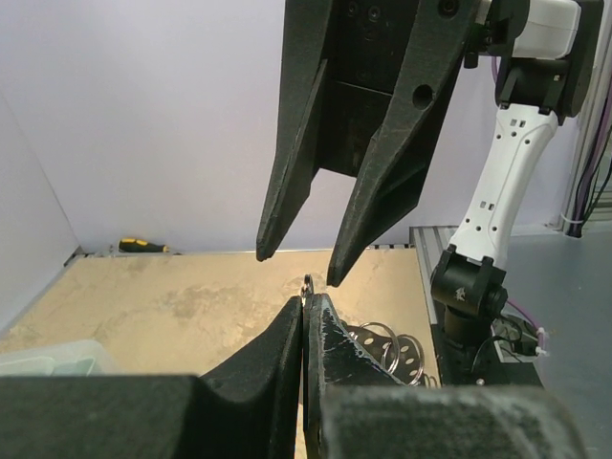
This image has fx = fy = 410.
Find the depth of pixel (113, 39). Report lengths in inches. 27.9
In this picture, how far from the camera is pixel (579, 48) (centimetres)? 41.4
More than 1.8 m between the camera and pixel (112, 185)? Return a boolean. false
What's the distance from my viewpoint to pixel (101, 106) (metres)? 0.776
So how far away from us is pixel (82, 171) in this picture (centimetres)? 85.8
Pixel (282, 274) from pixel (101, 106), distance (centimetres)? 45.4
